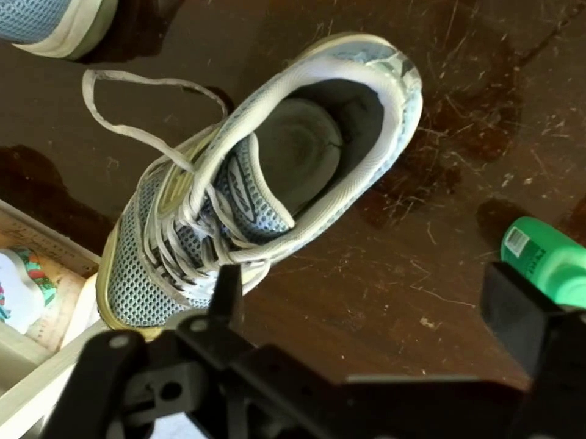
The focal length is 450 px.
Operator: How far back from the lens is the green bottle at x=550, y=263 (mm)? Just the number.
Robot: 224
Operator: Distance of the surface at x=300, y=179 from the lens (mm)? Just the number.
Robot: 294
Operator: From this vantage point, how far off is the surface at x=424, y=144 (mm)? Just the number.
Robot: 294
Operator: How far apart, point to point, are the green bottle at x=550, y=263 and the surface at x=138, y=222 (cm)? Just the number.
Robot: 23.6
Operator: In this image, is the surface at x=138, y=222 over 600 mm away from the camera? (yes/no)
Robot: no
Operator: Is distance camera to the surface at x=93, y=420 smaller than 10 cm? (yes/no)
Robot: yes
